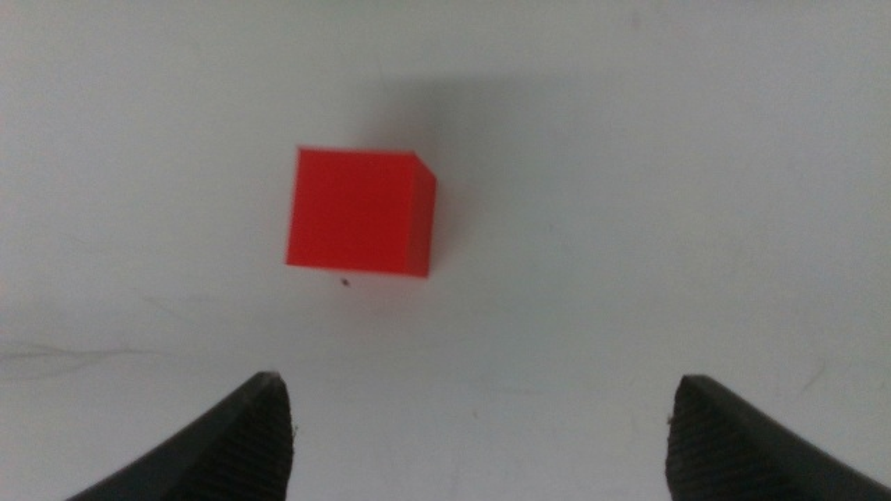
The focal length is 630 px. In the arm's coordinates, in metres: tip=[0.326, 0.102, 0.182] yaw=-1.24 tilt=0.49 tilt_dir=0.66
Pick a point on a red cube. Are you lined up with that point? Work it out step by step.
Red cube: at (364, 189)
Spot straight below the gripper: (526, 360)
Offset right in the image ≈ -0.062 m
Offset up in the image ≈ 0.071 m
Image right, in the arm's axes = (cos(yaw), sin(yaw)) = (cos(-1.24), sin(-1.24)) = (0.325, -0.946)
Image up, in the arm's axes = (-sin(yaw), cos(yaw)) = (0.946, 0.325)
Move = offset right × image right + offset up × image up = -0.062 × (0.325, -0.946) + 0.071 × (0.946, 0.325) = (0.047, 0.082) m
Target = tip + move = (0.326, 0.102) + (0.047, 0.082) = (0.373, 0.184) m
Length of the move = √(0.047² + 0.082²) = 0.095 m
Lined up (within 0.02 m)? 0.095 ≥ 0.02, so no
